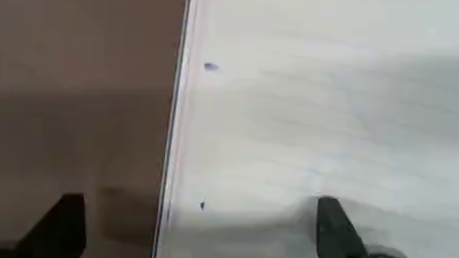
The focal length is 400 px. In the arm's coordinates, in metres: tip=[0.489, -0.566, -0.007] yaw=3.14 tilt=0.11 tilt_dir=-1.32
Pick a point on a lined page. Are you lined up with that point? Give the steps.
Lined page: at (356, 120)
Spot straight below the gripper: (203, 202)
Offset right in the image ≈ 0.057 m
Offset up in the image ≈ 0.034 m
Image right, in the arm's axes = (cos(yaw), sin(yaw)) = (cos(3.14), sin(3.14)) = (-1.000, 0.002)
Image up, in the arm's axes = (-sin(yaw), cos(yaw)) = (-0.002, -1.000)
Move = offset right × image right + offset up × image up = 0.057 × (-1.000, 0.002) + 0.034 × (-0.002, -1.000) = (-0.057, -0.034) m
Target = tip + move = (0.489, -0.566) + (-0.057, -0.034) = (0.432, -0.600) m
Length of the move = √((-0.057)² + (-0.034)²) = 0.066 m
Lined up (within 0.02 m)? 0.066 ≥ 0.02, so no
